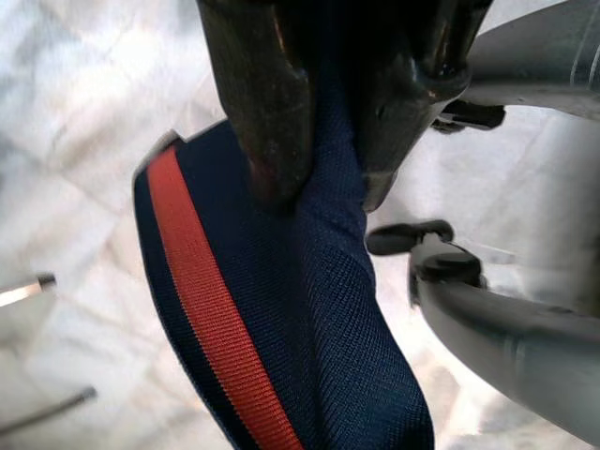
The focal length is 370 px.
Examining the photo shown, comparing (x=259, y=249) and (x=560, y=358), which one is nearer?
(x=259, y=249)

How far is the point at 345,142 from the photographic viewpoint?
7.1cm

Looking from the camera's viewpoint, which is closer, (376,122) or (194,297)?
(376,122)

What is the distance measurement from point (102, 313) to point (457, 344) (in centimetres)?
83.9

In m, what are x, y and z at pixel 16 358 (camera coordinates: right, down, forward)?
(-0.725, 0.320, 0.939)

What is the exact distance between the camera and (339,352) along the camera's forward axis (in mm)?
75

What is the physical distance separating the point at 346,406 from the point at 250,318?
3.4 cm

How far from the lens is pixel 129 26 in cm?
73.5

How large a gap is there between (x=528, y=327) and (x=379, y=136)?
289 millimetres

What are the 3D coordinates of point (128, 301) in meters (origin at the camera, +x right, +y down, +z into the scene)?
(-0.411, 0.164, 0.885)

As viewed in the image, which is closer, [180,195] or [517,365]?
[180,195]

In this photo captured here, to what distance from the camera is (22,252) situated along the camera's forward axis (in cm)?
86.8

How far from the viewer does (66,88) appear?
30.25 inches

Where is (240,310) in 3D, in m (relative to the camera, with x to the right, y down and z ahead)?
(-0.016, 0.020, 0.097)

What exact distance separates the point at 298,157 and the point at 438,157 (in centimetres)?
77.5

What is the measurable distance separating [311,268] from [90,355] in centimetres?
104.3

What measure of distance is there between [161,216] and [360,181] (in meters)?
0.073

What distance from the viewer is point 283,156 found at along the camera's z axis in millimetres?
70

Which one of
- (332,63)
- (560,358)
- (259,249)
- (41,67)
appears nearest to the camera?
(332,63)

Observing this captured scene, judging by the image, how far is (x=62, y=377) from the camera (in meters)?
0.948

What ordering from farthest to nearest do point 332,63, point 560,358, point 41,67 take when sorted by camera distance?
point 41,67 > point 560,358 > point 332,63

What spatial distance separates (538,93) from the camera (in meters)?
0.340

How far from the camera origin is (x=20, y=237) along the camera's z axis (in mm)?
859
